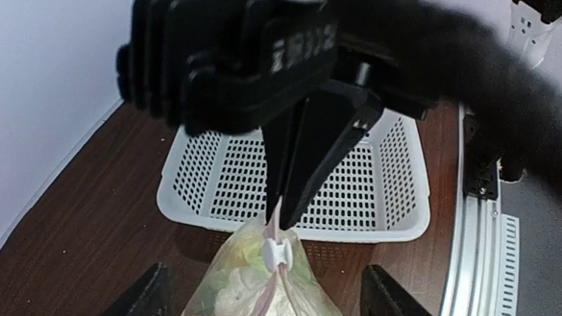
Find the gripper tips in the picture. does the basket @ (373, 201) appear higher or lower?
higher

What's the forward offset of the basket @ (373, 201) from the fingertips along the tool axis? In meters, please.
0.315 m

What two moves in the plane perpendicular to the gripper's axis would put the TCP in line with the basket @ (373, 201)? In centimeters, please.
right: 16.7 cm, then down: 23.0 cm

